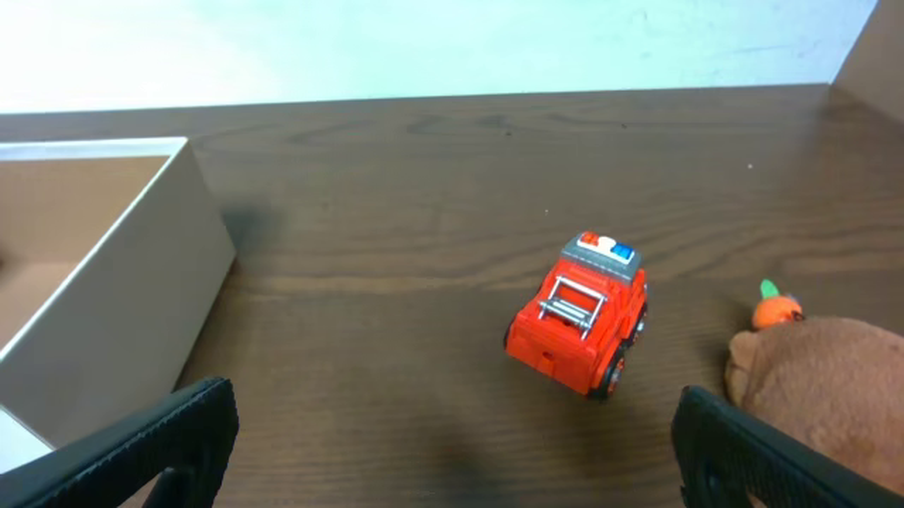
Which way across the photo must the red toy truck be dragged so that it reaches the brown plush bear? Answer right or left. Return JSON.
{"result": "right"}
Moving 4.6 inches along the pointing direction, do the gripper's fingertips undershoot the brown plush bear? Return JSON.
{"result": false}
